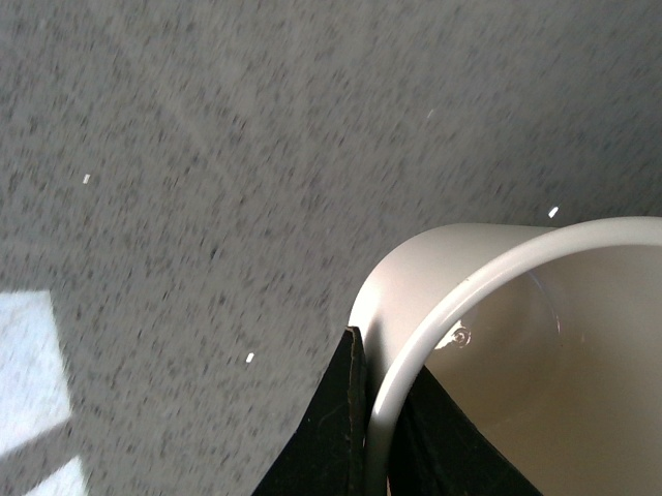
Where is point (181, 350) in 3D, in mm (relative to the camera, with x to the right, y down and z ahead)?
(-74, 48, 206)

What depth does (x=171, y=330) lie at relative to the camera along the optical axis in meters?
0.207

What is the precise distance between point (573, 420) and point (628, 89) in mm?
196

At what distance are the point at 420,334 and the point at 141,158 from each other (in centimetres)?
19.3

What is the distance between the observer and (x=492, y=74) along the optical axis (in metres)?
0.228

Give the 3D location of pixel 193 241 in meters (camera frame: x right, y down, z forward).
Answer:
(-0.069, -0.007, 0.211)

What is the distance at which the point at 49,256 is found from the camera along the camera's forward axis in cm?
20.6

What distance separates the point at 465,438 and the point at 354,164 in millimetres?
172

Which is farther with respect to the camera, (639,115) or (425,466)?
(639,115)

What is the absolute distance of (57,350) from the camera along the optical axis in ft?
0.666

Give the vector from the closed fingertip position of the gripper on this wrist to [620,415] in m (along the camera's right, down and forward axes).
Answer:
(0.080, 0.028, 0.024)

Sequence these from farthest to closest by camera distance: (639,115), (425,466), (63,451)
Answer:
(639,115) > (63,451) > (425,466)

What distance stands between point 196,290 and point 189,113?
0.307 feet

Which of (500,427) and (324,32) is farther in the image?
(324,32)

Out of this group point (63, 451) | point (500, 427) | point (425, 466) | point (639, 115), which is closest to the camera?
point (425, 466)

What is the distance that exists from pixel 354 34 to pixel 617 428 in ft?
0.704

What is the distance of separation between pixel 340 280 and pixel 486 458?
6.07 inches

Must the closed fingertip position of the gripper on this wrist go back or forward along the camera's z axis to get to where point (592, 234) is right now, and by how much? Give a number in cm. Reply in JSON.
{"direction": "back", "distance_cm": 3.6}

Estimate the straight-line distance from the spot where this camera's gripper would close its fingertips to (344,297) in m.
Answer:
0.112

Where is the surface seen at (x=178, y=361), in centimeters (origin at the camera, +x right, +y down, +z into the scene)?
(-7.6, 5.3, 20.6)

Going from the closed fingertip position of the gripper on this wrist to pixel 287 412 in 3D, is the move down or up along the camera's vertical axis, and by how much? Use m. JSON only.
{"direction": "down", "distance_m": 0.058}

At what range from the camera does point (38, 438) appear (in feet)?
0.655

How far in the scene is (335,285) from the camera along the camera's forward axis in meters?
0.214

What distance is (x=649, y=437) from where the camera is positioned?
115 millimetres

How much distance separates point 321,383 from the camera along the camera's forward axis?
0.078 meters

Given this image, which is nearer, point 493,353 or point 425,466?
point 425,466

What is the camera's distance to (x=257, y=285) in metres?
0.211
